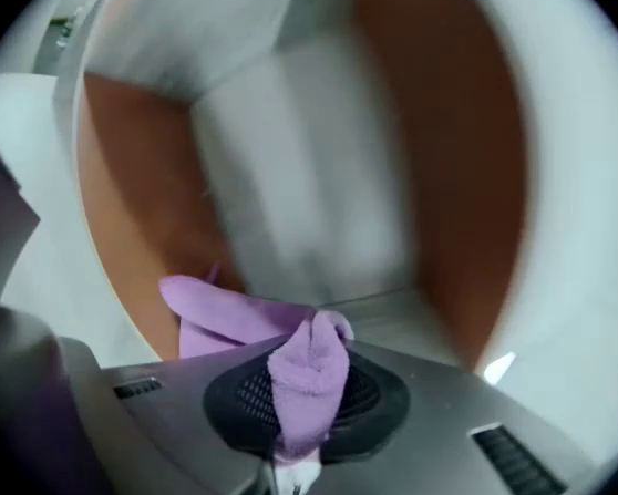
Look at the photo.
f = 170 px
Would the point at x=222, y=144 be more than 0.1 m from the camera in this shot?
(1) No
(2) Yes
(2) Yes
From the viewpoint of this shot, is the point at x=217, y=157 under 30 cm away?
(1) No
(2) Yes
(2) Yes
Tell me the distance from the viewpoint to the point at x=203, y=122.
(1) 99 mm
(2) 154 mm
(2) 154 mm
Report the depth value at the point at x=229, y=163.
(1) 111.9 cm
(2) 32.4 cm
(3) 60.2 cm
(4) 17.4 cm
(4) 17.4 cm
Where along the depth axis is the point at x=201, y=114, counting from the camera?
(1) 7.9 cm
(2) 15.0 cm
(2) 15.0 cm
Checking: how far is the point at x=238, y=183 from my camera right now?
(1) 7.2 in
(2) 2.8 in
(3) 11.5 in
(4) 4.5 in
(1) 7.2 in
